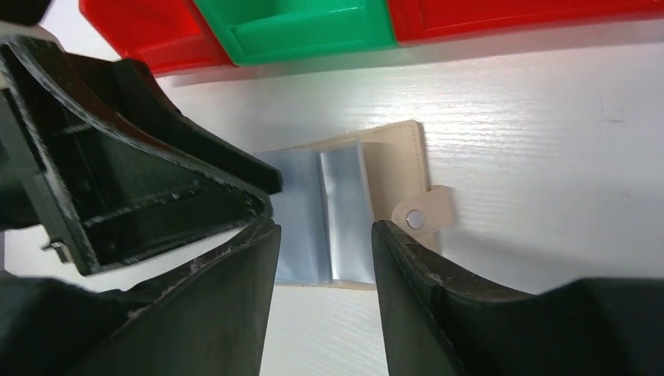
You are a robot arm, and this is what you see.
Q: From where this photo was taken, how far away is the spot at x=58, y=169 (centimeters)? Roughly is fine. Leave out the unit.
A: 14
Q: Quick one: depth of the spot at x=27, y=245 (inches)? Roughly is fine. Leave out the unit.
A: 20
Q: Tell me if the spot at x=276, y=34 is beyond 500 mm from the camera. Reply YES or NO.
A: NO.
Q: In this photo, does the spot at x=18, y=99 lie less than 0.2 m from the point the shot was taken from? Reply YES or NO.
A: YES.
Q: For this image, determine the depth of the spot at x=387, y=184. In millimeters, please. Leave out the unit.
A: 217
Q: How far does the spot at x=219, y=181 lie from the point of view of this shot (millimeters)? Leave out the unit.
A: 161
